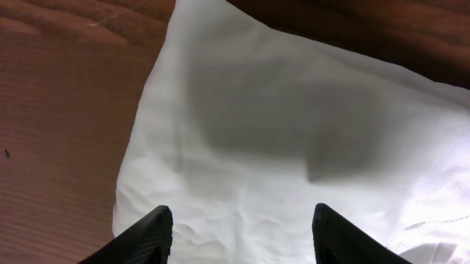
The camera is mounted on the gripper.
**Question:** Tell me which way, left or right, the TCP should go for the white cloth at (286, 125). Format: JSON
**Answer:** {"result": "right"}

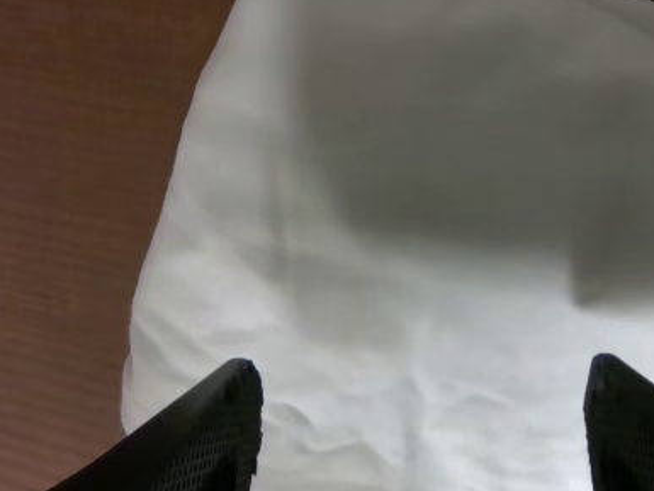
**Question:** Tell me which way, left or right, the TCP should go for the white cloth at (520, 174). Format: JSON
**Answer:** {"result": "right"}

